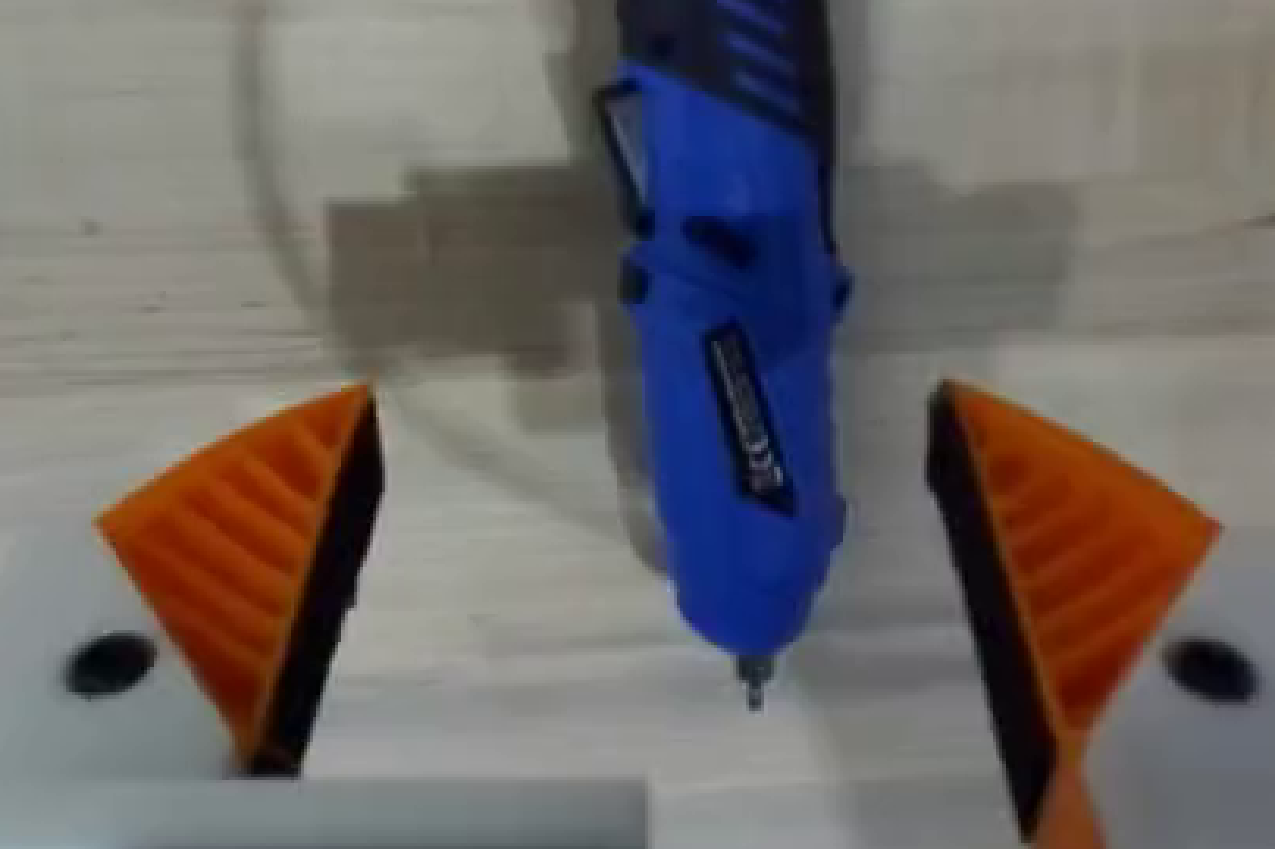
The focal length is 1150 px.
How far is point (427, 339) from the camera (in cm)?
29.6
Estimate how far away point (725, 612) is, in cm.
28.5
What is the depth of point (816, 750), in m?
0.356
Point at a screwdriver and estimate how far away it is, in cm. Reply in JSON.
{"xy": [712, 227], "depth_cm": 25.1}
